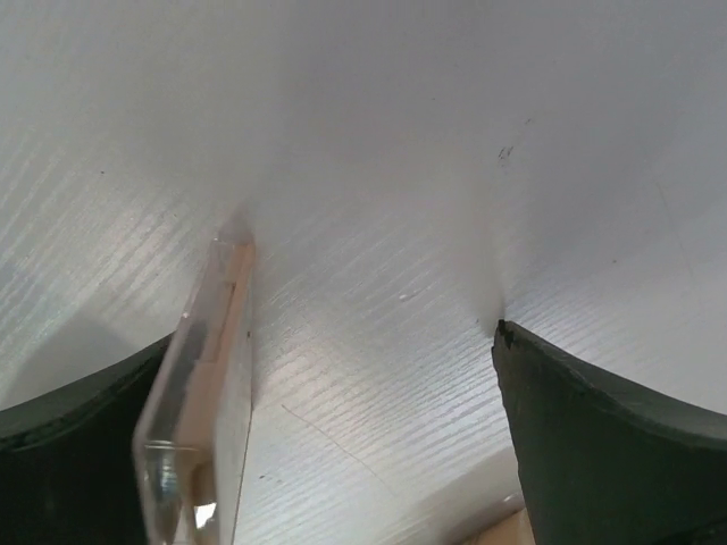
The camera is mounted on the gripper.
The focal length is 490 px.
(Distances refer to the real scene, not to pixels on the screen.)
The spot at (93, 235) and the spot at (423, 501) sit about 15.3 cm from each other.
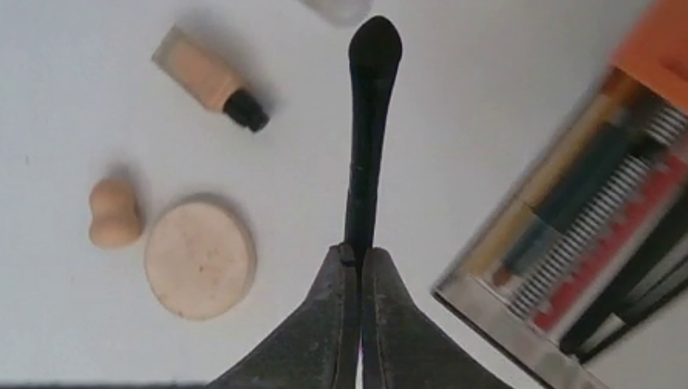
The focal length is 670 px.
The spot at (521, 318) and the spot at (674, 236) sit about 7.1 cm from each other.
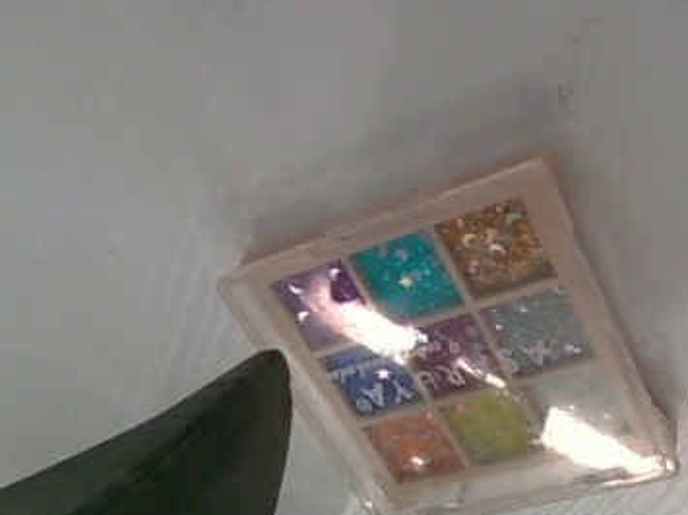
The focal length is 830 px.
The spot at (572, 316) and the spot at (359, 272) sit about 4.4 cm from each other.
